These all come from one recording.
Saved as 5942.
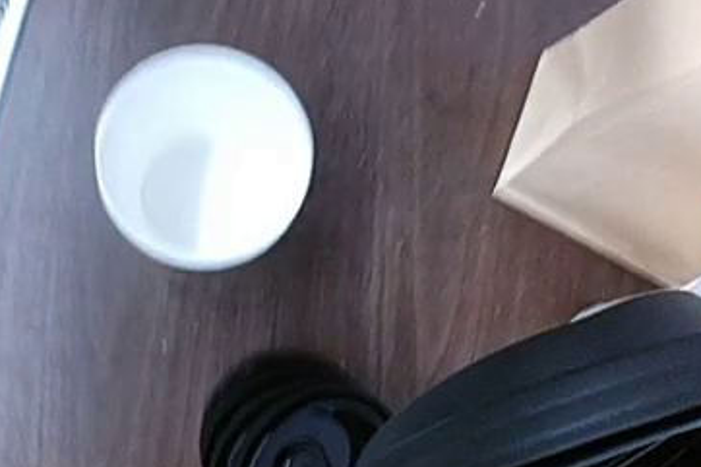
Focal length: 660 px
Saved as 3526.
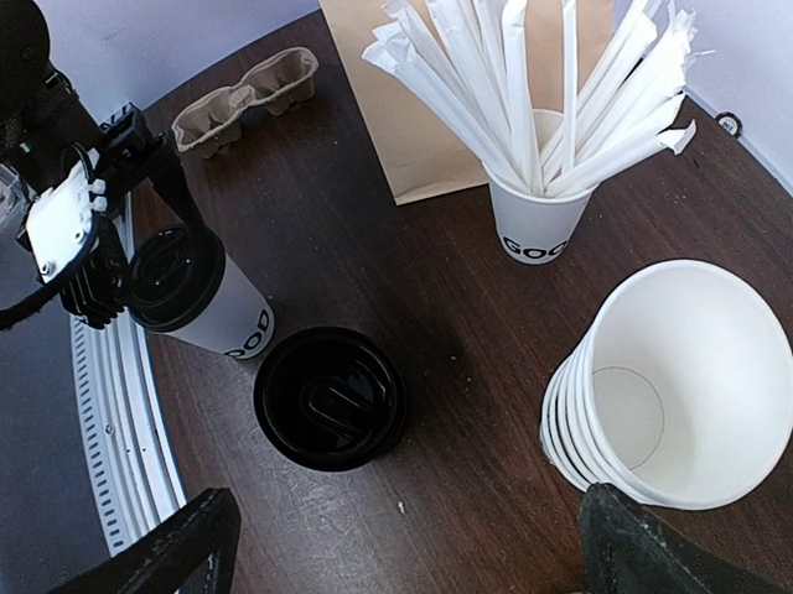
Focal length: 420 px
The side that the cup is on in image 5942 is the left.
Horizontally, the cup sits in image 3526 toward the left.
